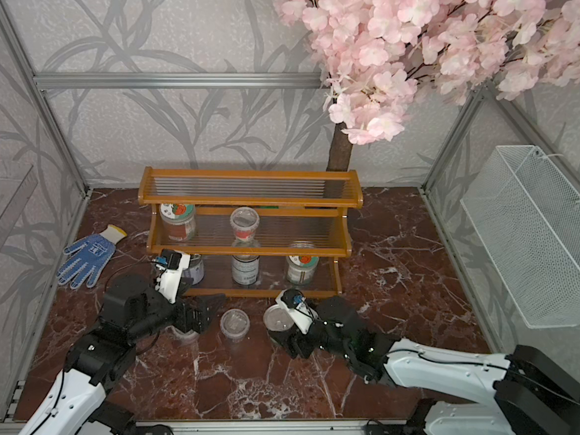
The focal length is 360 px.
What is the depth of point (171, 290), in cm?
65.7
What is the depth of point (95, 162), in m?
1.19
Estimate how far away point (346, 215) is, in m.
0.91
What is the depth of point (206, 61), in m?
0.95
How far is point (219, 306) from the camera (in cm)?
69.7
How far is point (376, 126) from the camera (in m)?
0.45
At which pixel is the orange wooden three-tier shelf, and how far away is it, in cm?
(245, 233), 87.3 cm
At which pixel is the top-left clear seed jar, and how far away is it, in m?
(173, 339), 0.898 m
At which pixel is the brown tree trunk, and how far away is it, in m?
(340, 153), 0.903 m
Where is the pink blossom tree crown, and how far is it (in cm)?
(377, 41), 51.6 cm
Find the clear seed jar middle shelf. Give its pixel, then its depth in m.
(244, 220), 0.868 m
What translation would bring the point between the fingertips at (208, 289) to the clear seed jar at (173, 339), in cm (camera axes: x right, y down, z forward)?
-10.0, 15.4, 15.4
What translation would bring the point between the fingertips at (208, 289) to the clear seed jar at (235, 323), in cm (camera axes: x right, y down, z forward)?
5.3, 10.5, 12.0
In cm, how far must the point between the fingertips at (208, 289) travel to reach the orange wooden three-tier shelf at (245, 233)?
18.5
